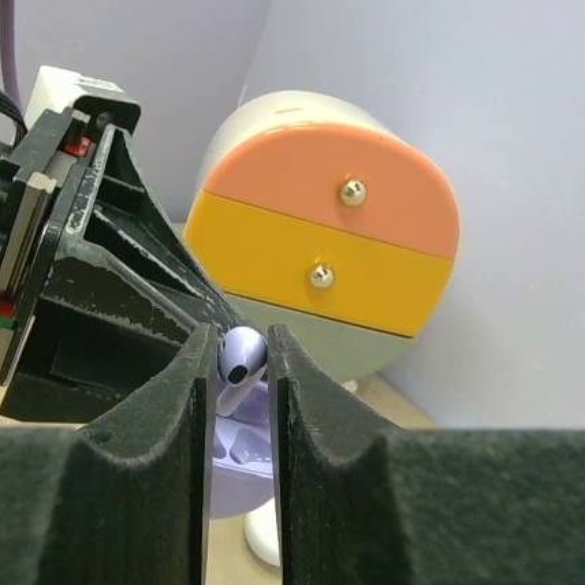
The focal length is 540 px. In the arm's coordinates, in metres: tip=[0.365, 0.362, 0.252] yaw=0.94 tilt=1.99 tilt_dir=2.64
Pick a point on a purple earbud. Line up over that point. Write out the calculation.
Purple earbud: at (242, 358)
Where the gripper would land: (242, 334)
Offset right in the image ≈ 0.000 m
Offset up in the image ≈ -0.011 m
Image right, in the arm's axes = (cos(yaw), sin(yaw)) = (cos(0.94), sin(0.94)) = (0.590, 0.808)
Image up, in the arm's axes = (-sin(yaw), cos(yaw)) = (-0.808, 0.590)
Move = offset right * image right + offset up * image up = 0.000 * (0.590, 0.808) + (-0.011) * (-0.808, 0.590) = (0.009, -0.006) m
New position = tip + move = (0.365, 0.362) + (0.009, -0.006) = (0.374, 0.356) m
Distance to move = sqrt(0.009^2 + (-0.006)^2) = 0.011 m
Lined up to begin with (within 0.02 m)? 0.011 < 0.02, so yes
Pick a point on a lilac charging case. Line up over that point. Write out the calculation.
Lilac charging case: at (242, 485)
Where the gripper would land: (242, 334)
Offset right in the image ≈ 0.015 m
Offset up in the image ≈ -0.005 m
Image right, in the arm's axes = (cos(yaw), sin(yaw)) = (cos(0.94), sin(0.94)) = (0.590, 0.808)
Image up, in the arm's axes = (-sin(yaw), cos(yaw)) = (-0.808, 0.590)
Move = offset right * image right + offset up * image up = 0.015 * (0.590, 0.808) + (-0.005) * (-0.808, 0.590) = (0.013, 0.009) m
New position = tip + move = (0.365, 0.362) + (0.013, 0.009) = (0.378, 0.371) m
Distance to move = sqrt(0.013^2 + 0.009^2) = 0.016 m
Lined up to begin with (within 0.02 m)? 0.016 < 0.02, so yes
